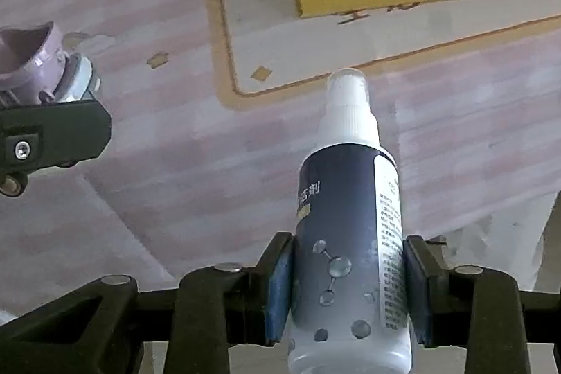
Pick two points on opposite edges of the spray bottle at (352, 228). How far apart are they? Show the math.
True span ≈ 2.8 cm
Opposite edges: (295, 230), (402, 227)
Apparent span = √((402 − 295)² + (230 − 227)²) = 107 px
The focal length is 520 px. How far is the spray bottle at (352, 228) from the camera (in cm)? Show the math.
Depth = focal length × true span ÷ apparent span = 520 × 2.8 ÷ 107 = 13.6 cm
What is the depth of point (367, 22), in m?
0.357
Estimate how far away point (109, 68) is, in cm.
35.6
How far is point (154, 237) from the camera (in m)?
0.355
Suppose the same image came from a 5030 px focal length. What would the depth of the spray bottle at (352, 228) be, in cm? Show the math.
Depth = focal length × true span ÷ apparent span = 5030 × 2.8 ÷ 107 = 131.6 cm
